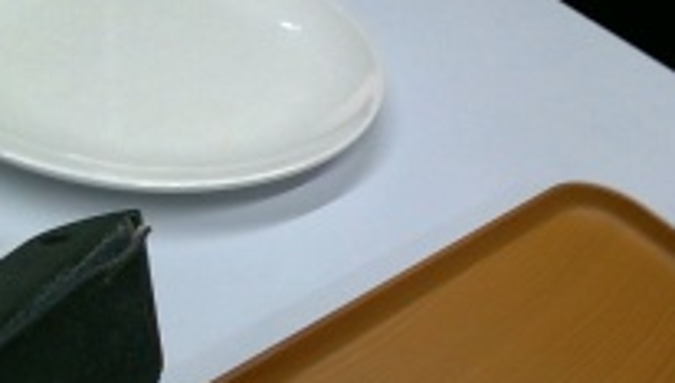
Under 600 millimetres from the camera, the point at 342,256? (yes/no) Answer: Yes
How far away from the viewer does the plate at 132,54 sit? Answer: 337 millimetres
The point at 624,175 further away than the point at 502,348? (yes/no) Answer: Yes
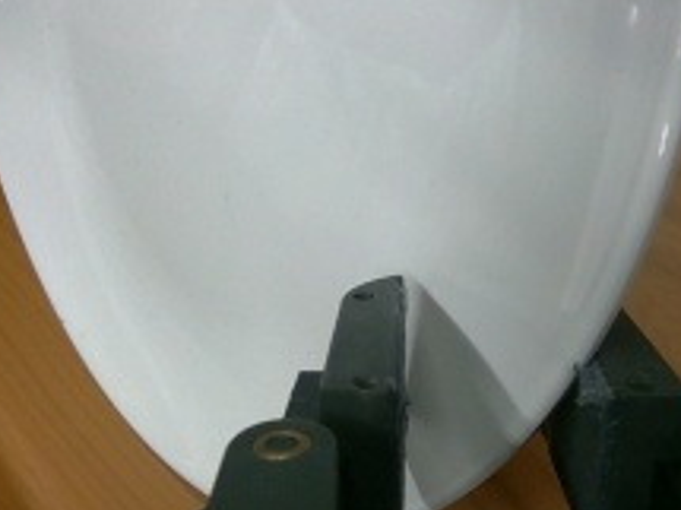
Under 60 millimetres from the camera, the plate at 330,109? (yes/no) Answer: No
How far away from the viewer does the point at 514,216 sit? Answer: 85 millimetres
The point at 49,457 further away than the point at 248,255? (yes/no) Answer: Yes
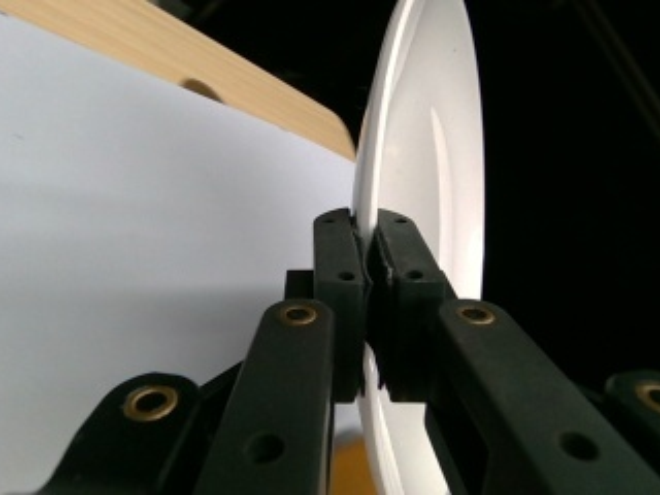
Under 36 millimetres from the camera, the point at 337,355? (yes/no) Answer: No
How far away from the viewer does the point at 341,293 sit? Answer: 85 millimetres
The point at 83,42 further away than the point at 116,174? (yes/no) Answer: Yes
